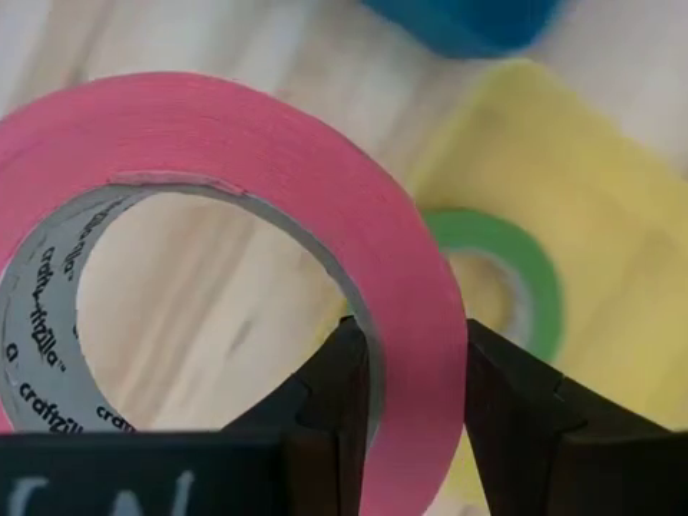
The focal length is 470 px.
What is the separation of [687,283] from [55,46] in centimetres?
38.3

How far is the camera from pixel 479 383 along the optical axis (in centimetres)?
8.3

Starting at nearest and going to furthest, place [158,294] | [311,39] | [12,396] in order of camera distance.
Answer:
[12,396], [311,39], [158,294]

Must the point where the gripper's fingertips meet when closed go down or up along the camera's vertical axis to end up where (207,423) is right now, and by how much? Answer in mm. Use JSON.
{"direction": "down", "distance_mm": 81}

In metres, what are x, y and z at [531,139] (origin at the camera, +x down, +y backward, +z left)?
(-0.067, -0.257, -0.106)

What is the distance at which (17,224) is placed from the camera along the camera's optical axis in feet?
0.312

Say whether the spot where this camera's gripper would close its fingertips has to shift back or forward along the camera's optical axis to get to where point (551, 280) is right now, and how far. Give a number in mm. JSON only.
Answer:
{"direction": "forward", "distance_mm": 139}

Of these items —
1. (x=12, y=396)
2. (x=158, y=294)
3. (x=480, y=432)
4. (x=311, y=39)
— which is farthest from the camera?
(x=158, y=294)

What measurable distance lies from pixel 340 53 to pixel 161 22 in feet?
0.303

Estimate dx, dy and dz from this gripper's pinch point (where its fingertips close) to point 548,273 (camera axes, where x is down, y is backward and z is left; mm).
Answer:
(-12, -139, -95)

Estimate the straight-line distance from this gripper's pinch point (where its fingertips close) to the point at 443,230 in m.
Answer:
0.141

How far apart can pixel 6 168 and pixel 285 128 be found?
5.5 cm

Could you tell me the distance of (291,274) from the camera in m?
0.270

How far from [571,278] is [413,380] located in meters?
0.217

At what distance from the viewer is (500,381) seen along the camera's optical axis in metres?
0.073

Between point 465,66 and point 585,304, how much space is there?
0.522ft

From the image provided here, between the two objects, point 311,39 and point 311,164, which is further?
point 311,39

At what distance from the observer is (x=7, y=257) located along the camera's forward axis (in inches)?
3.81

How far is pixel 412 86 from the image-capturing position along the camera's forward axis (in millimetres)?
251

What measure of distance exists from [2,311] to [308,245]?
68 millimetres

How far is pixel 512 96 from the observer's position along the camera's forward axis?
0.828 ft

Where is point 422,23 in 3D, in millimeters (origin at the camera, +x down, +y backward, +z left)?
(-108, -212, -36)

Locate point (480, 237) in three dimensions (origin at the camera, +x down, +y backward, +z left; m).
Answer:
(-0.011, -0.242, -0.073)

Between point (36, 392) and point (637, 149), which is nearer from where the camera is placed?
point (36, 392)

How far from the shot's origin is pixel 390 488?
0.100 meters

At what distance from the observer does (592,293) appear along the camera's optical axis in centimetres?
27.5

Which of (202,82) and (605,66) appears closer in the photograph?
(202,82)
